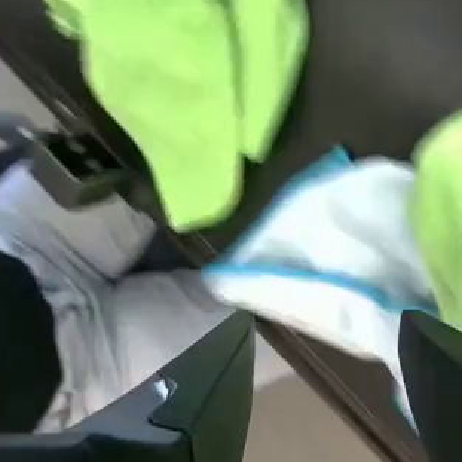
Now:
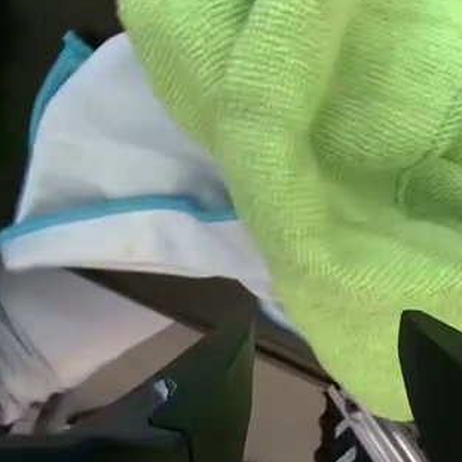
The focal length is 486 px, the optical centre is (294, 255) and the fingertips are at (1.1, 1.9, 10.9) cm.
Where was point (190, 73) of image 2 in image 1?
[461, 214]
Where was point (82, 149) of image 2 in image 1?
[311, 228]
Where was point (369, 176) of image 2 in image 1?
out of view
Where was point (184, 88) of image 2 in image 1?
[448, 221]
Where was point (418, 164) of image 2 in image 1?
out of view
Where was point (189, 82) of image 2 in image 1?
[456, 219]
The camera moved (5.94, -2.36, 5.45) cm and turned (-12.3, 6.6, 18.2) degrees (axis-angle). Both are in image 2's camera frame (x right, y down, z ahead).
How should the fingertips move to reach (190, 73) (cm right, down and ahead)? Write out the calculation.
In image 1: (461, 214)
Lens distortion: small
Without the rotation = (461, 214) rotated by (12.3, -6.6, -18.2) degrees = (370, 66)
Disparity in x = 370 - 190 = 180 px
Pixels from centre = 370 - 294 = 76 px
Depth = (focal length · move right - pixels from centre · move ahead) / disparity = (486 · 5.94 - 76 · 5.45) / 180 = (2886.84 - 414.2) / 180 = 2472.64 / 180 = 13.7 cm
Right of the camera = (x - centre x) · depth / focal length = (190 - 294) · 13.7 / 486 = -2.9 cm
Down from the camera = (y - centre y) · depth / focal length = (73 - 255) · 13.7 / 486 = -5.1 cm
Offset = (right, down, depth) - fingertips = (-2.9, -5.1, 13.7) - (1.1, 1.9, 10.9) = (-4.0, -7.0, 2.8) cm
Would the fingertips close on that exact spot? no
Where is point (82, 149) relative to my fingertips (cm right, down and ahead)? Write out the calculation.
In image 1: (311, 228)
Lens distortion: small
Without the rotation = (311, 228) rotated by (12.3, -6.6, -18.2) degrees = (229, 127)
Disparity in x = 229 - 82 = 147 px
Pixels from centre = 229 - 294 = -65 px
Depth = (focal length · move right - pixels from centre · move ahead) / disparity = (486 · 5.94 - (-65) · 5.45) / 147 = (2886.84 - (-354.25)) / 147 = 3241.09 / 147 = 22.0 cm
Right of the camera = (x - centre x) · depth / focal length = (82 - 294) · 22.0 / 486 = -9.6 cm
Down from the camera = (y - centre y) · depth / focal length = (149 - 255) · 22.0 / 486 = -4.8 cm
Offset = (right, down, depth) - fingertips = (-9.6, -4.8, 22.0) - (1.1, 1.9, 10.9) = (-10.7, -6.7, 11.1) cm
Would the fingertips close on that exact spot? no
